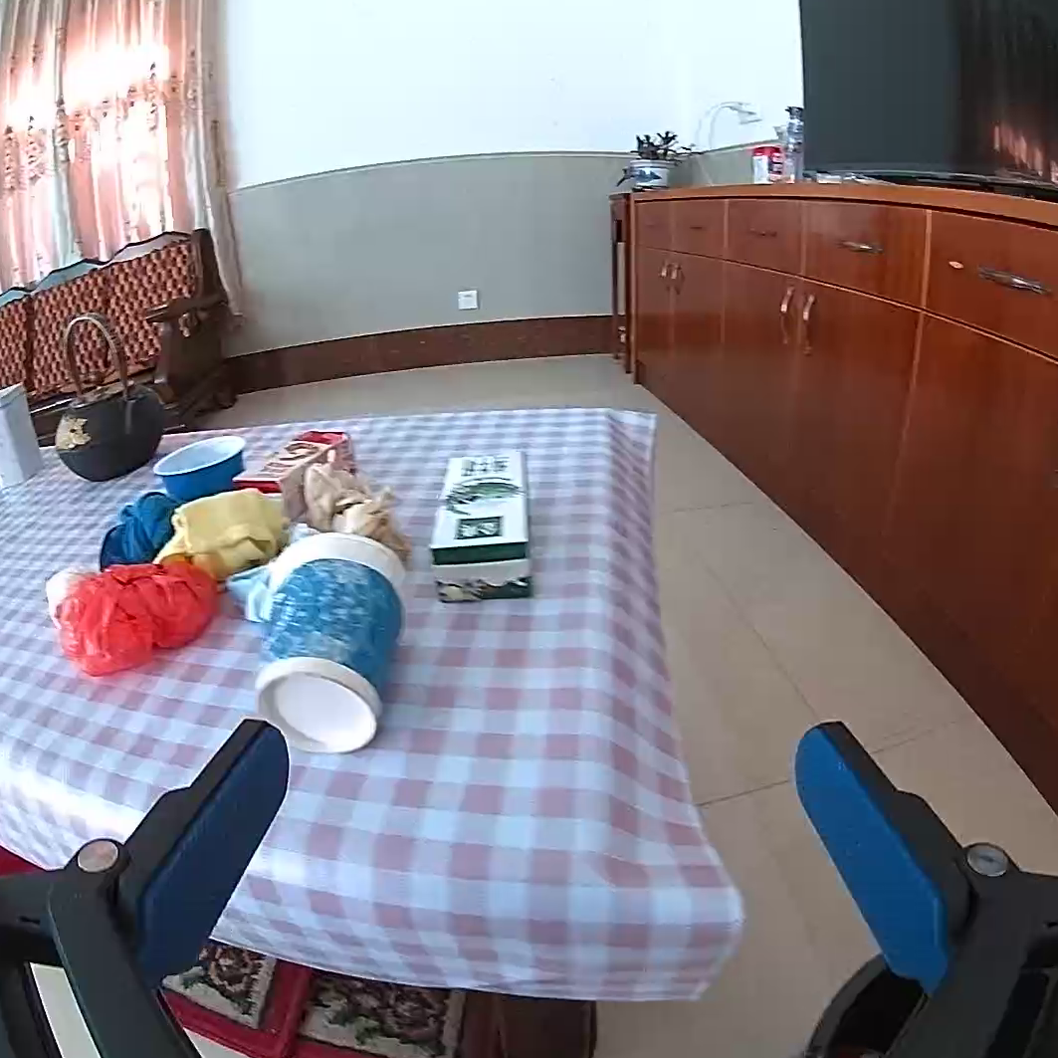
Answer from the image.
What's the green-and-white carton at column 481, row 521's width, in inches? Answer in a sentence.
Width-wise, the green-and-white carton at column 481, row 521 comes in at 2.1 inches.

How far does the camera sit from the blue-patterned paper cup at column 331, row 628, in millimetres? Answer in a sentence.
Measured from the camera, the blue-patterned paper cup at column 331, row 628 is 241 millimetres away.

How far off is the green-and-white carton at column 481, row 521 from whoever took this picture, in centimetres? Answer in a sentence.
Along the camera's viewing axis, the green-and-white carton at column 481, row 521 is 35.0 centimetres out.

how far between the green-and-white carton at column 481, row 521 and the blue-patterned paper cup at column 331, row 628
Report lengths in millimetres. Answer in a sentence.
The straight-line distance between the green-and-white carton at column 481, row 521 and the blue-patterned paper cup at column 331, row 628 is 131 millimetres.

